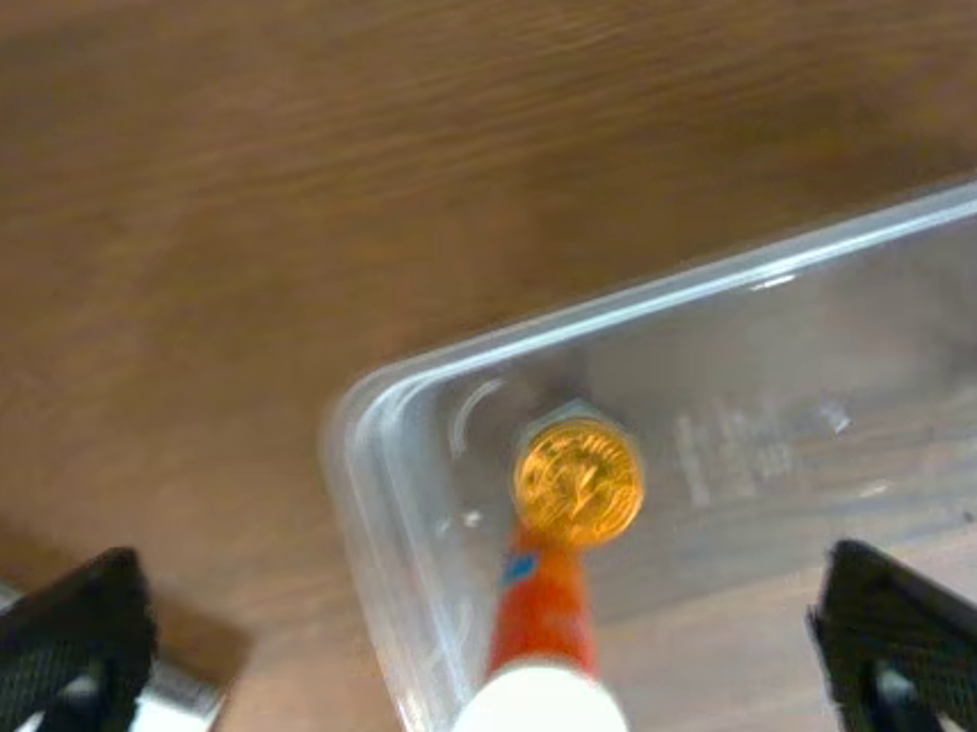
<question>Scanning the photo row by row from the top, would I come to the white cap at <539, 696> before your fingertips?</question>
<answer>no</answer>
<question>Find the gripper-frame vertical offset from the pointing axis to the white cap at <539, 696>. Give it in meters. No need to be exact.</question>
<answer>down: 0.06 m</answer>
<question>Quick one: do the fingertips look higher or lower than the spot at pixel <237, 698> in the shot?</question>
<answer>higher</answer>
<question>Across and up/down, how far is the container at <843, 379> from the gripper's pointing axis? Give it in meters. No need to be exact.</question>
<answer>right: 0.13 m and down: 0.07 m</answer>
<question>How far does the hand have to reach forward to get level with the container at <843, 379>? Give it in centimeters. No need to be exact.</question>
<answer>17 cm</answer>
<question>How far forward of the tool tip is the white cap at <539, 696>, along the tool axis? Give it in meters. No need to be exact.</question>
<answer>0.03 m</answer>
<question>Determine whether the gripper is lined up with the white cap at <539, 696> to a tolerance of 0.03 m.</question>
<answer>no</answer>
